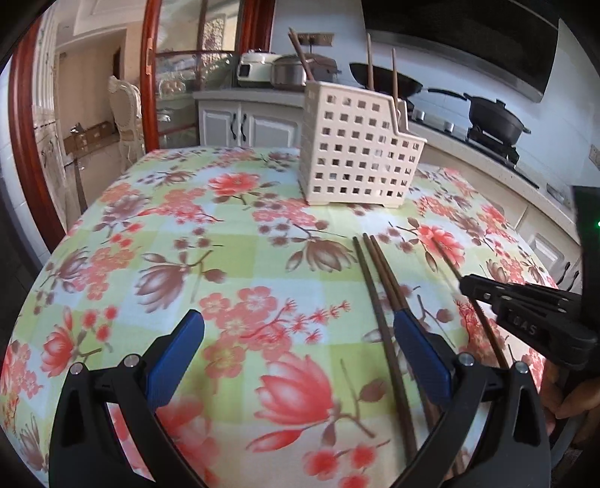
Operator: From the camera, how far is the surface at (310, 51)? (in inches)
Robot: Maybe 40.3 inches.
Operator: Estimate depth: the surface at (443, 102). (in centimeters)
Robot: It's 79.8 centimeters away.
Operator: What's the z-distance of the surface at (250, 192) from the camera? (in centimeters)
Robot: Approximately 29.5 centimeters.
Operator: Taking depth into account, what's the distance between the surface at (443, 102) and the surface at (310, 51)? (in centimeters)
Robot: Estimated: 81.9 centimeters.
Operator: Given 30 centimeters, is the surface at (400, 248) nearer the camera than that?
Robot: yes
